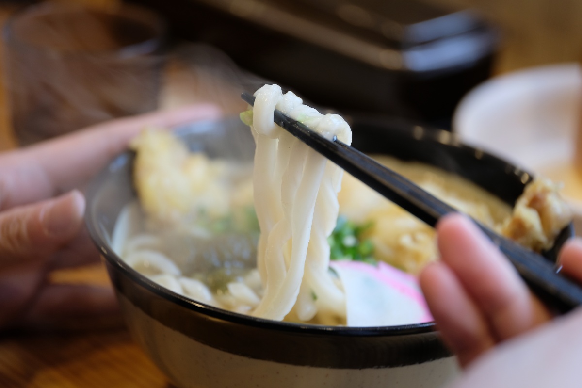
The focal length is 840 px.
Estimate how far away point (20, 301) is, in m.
0.360
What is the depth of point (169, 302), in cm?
28.0
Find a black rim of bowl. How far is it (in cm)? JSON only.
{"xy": [256, 320], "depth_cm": 27.0}
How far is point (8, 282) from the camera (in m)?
0.362
